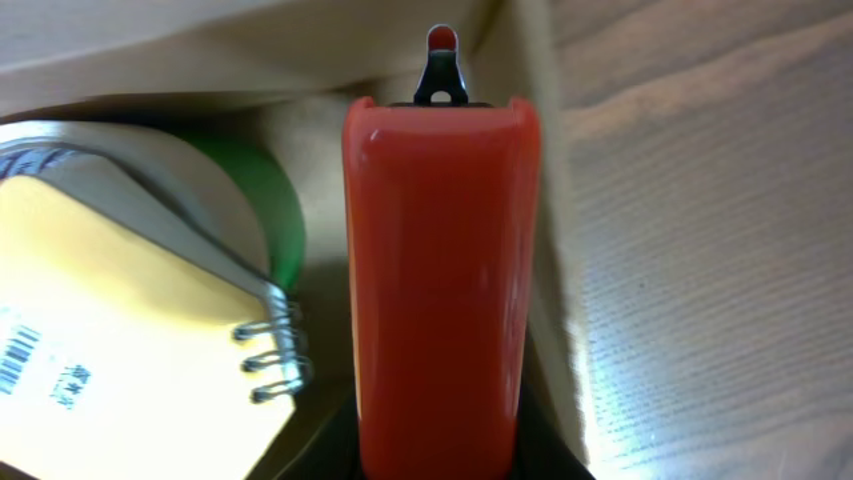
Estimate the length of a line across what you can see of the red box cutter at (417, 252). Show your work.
True size ≈ 2.5 cm
Edges: (349, 252), (531, 252)
Apparent size = 531 - 349 = 182 px
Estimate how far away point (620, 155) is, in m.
0.182
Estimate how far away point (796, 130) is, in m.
0.179
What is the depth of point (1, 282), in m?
0.091
